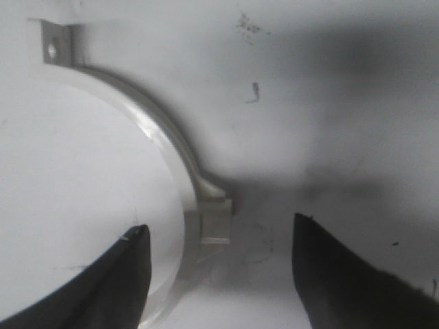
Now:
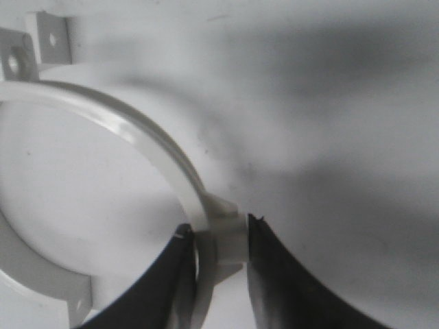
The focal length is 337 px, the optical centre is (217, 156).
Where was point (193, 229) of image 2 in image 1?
on the gripper
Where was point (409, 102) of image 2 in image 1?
out of view
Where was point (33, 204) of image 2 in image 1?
out of view
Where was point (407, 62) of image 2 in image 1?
out of view
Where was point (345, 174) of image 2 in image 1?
out of view
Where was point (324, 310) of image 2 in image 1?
on the gripper
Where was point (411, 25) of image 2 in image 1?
out of view
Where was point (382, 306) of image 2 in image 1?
out of view
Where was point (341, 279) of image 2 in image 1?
out of view
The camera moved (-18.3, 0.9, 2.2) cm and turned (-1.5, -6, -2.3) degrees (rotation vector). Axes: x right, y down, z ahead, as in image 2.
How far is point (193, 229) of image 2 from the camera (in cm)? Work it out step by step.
Same point in image 1: it moves with the camera, so can't triangulate
Depth by eye ≈ 10.9 cm
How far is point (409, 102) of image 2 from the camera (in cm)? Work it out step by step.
Same point in image 1: out of view, so can't triangulate
Depth by eye ≈ 14.3 cm
